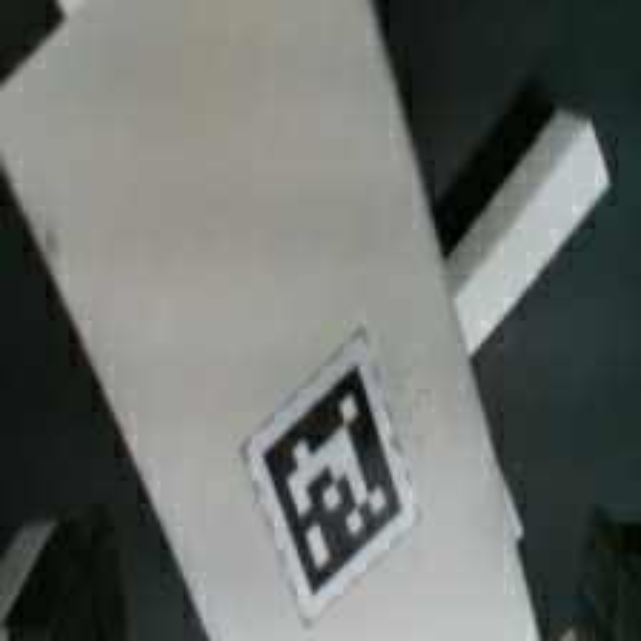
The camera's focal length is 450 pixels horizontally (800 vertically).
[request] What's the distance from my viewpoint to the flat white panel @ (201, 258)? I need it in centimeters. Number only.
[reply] 7.9
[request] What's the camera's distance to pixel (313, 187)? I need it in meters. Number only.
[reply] 0.078
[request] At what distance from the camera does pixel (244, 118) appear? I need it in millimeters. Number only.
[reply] 75
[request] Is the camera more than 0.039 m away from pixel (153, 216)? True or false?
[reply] true
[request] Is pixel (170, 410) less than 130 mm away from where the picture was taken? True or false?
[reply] true
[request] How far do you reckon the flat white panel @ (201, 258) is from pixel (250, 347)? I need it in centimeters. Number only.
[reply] 1.2
